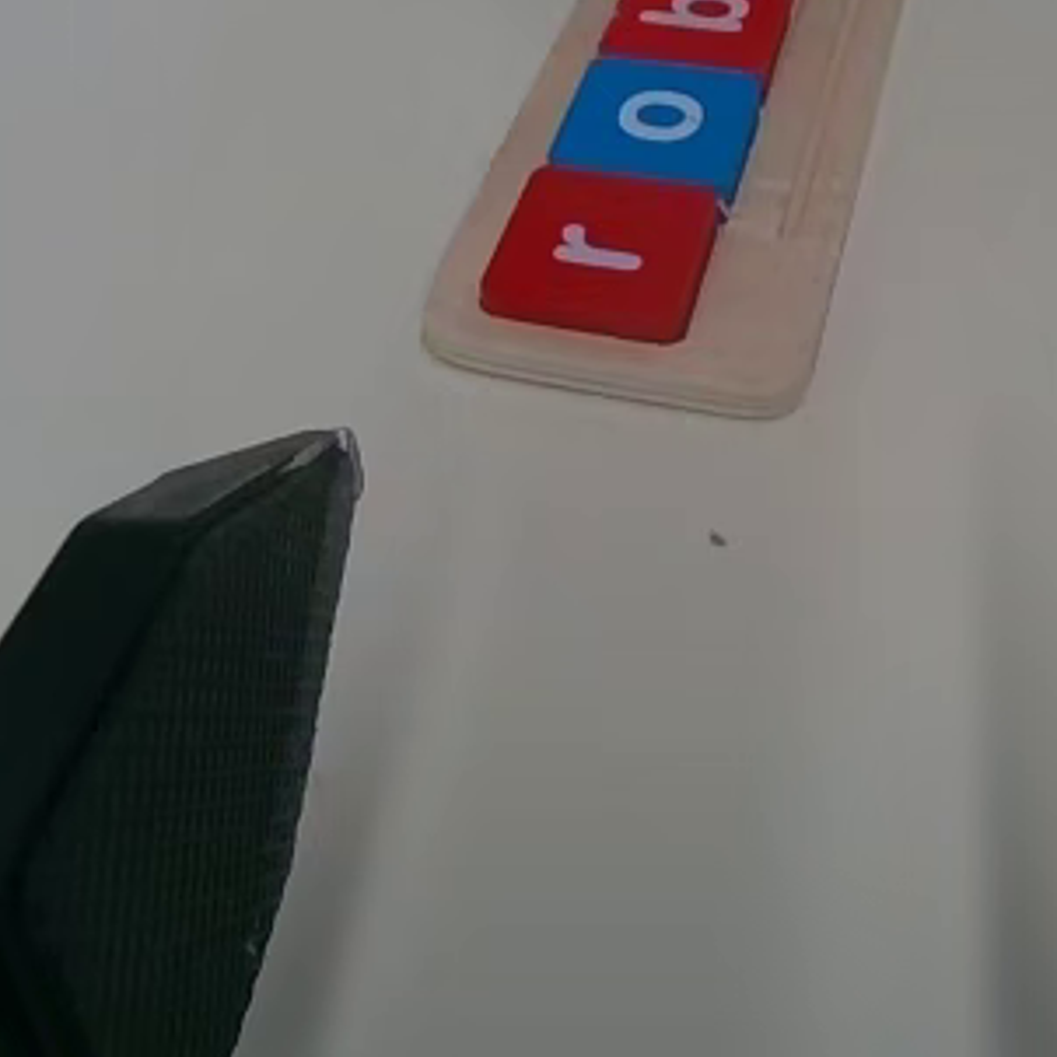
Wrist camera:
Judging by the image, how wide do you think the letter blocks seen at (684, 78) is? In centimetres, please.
roughly 3.4 centimetres
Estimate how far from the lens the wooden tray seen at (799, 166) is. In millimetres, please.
Its depth is about 251 millimetres.
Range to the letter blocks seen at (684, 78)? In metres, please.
The depth is 0.259 metres.
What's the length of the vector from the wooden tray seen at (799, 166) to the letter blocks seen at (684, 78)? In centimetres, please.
Close to 2.9 centimetres.
